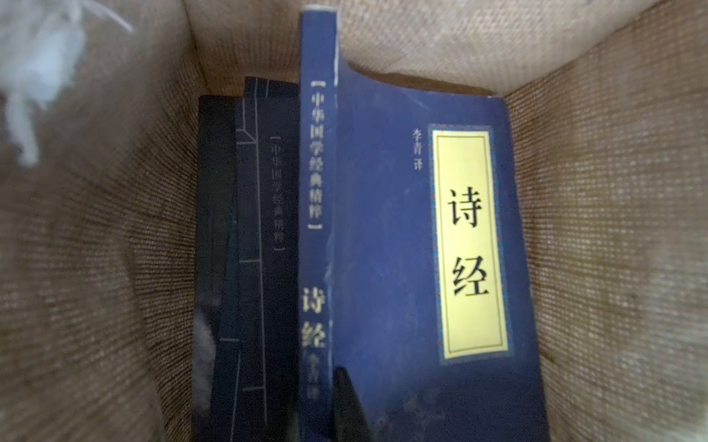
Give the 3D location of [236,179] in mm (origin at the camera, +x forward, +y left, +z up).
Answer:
(135, 54, 17)

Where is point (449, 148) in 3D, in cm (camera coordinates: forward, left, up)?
(14.0, -4.0, 3.0)

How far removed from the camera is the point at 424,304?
5.17 inches

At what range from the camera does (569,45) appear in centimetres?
12.1

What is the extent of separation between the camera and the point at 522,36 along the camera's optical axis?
0.367 ft

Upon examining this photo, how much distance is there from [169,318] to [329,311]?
0.076 metres

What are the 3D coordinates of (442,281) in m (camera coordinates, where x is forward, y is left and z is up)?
(0.135, -0.035, -0.023)

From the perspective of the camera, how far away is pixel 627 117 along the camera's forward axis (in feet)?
0.389

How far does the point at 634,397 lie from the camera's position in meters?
0.120

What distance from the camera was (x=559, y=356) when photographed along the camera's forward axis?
0.465 ft

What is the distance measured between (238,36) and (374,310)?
110 millimetres

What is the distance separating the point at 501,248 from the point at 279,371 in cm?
10.9

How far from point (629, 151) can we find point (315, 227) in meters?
0.114

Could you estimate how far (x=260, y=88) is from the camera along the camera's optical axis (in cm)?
13.9

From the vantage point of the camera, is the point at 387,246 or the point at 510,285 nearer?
the point at 387,246

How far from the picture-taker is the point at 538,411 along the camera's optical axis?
14.6cm

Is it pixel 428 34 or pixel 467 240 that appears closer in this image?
pixel 428 34

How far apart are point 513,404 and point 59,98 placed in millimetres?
175

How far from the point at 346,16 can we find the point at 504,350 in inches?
5.42

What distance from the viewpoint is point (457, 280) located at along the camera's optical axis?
0.138m
